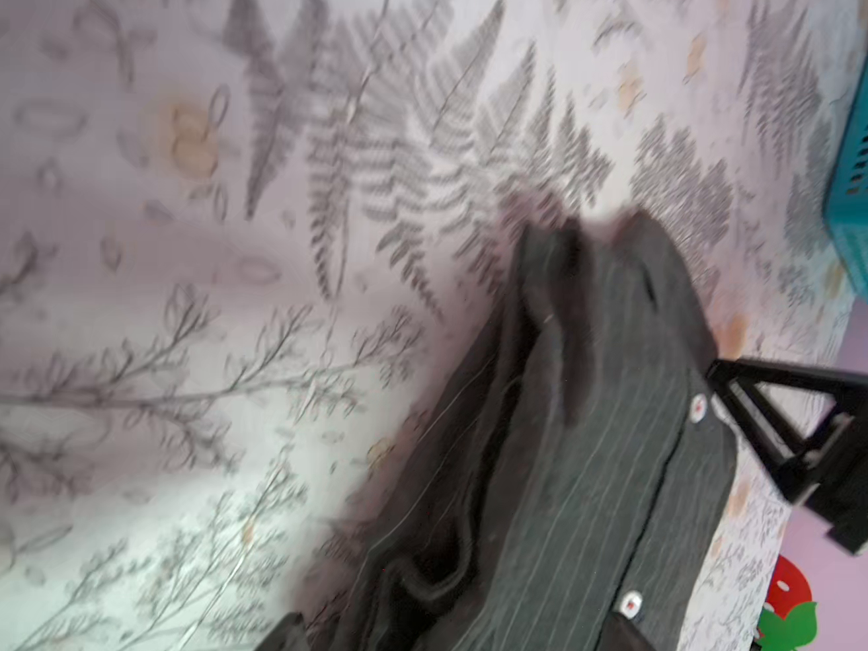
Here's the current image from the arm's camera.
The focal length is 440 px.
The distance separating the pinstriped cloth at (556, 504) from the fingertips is six centimetres.
